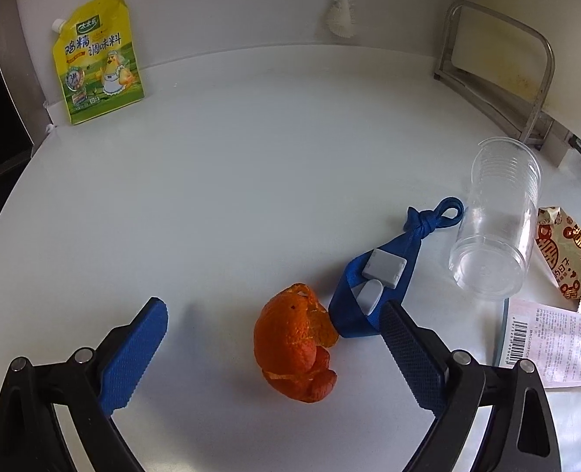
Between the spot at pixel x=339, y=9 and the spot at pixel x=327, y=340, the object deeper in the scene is the spot at pixel x=339, y=9.
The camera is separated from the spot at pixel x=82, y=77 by twenty-three centimetres.
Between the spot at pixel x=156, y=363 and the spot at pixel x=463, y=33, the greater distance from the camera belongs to the spot at pixel x=463, y=33.
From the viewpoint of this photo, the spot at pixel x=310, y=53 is thirty-two centimetres away.
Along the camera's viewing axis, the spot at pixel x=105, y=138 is twenty-four centimetres out.
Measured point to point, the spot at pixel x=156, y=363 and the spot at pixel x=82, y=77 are thirty-seven centimetres apart.
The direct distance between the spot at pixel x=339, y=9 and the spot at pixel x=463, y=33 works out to twenty-two centimetres.
